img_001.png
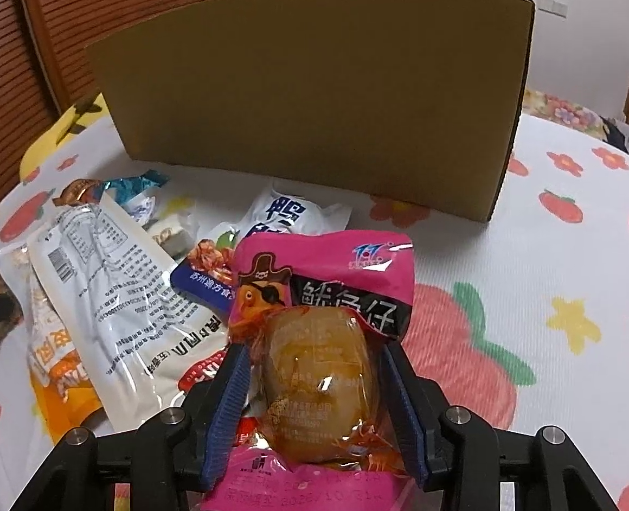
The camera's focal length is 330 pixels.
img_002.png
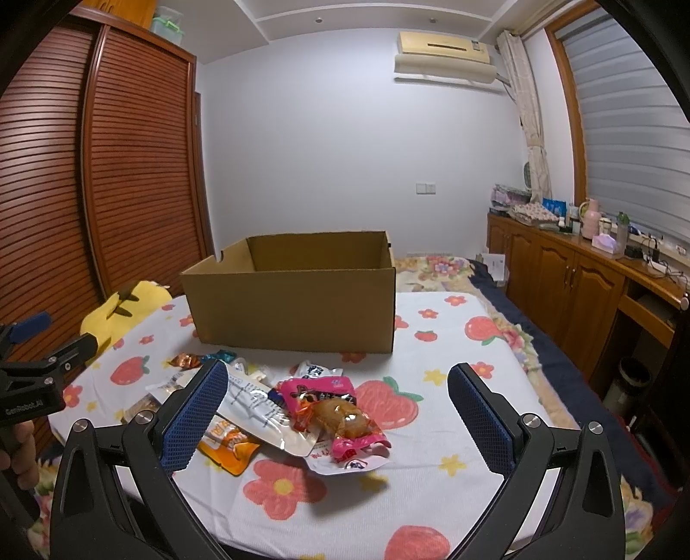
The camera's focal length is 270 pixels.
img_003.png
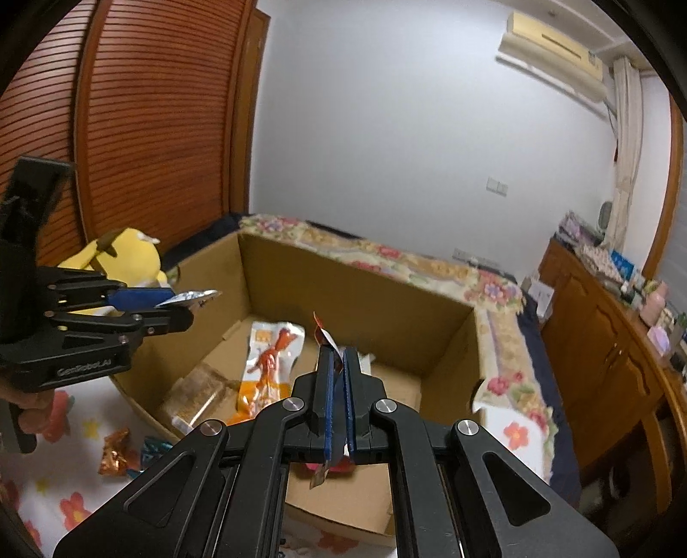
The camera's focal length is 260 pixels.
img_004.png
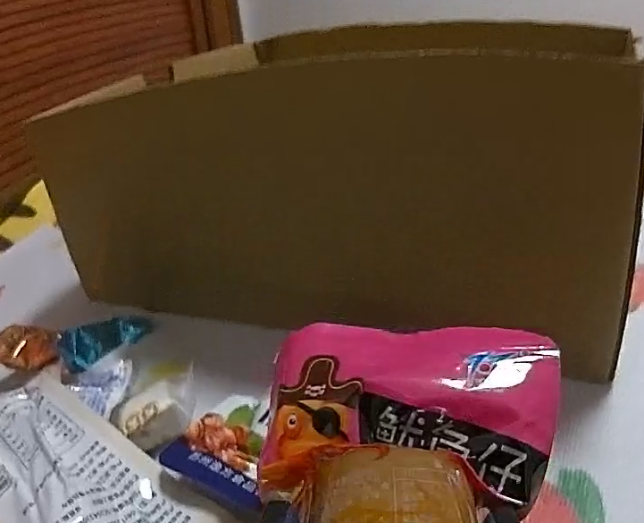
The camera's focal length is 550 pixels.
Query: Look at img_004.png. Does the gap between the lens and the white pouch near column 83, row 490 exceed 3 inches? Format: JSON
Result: {"answer": true}
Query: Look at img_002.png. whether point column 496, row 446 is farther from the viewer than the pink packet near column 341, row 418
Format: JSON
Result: {"answer": false}
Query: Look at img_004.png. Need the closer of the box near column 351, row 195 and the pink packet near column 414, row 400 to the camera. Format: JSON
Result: {"answer": "pink packet"}
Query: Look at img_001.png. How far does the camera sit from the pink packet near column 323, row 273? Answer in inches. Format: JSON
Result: {"answer_in": 5}
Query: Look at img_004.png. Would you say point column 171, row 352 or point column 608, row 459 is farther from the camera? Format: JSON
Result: {"answer": "point column 171, row 352"}
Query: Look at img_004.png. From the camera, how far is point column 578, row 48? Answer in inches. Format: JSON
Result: {"answer_in": 13}
